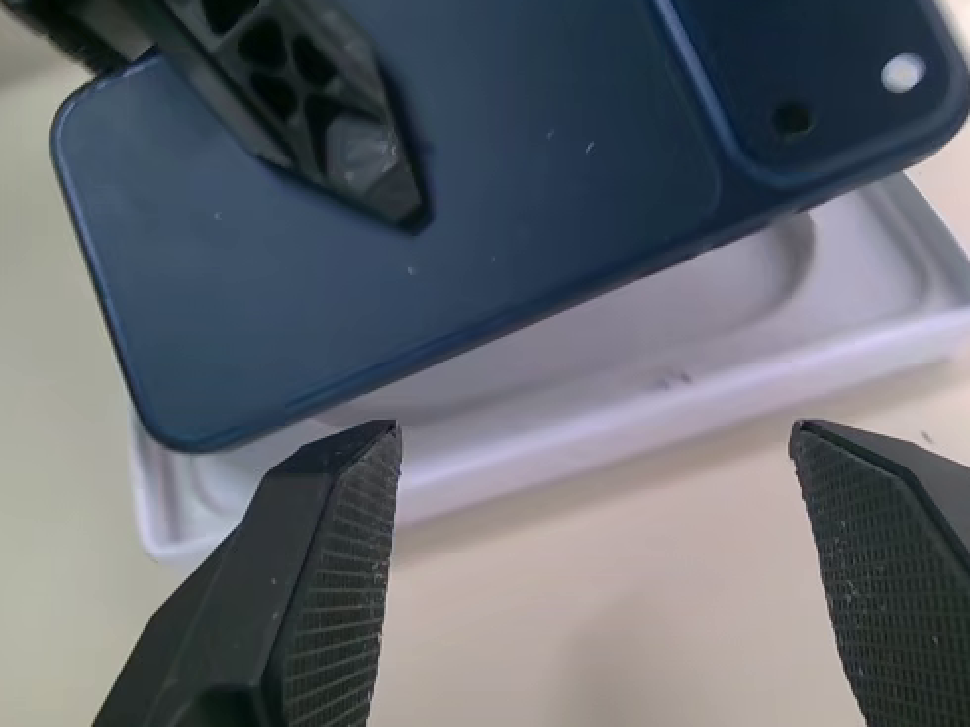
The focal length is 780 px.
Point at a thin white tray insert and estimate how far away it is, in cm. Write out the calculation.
Position in the image: (559, 424)
Opposite edges: (134, 509), (965, 255)
Span in the image = √((965 - 134)² + (509 - 255)²) = 869 px
Actual span ≈ 19.3 cm
Distance = focal length · actual span / span in the image = 780 · 19.3 / 869 = 17.3 cm
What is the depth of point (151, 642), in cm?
6.2
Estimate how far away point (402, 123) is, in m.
0.127
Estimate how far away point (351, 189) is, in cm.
12.7
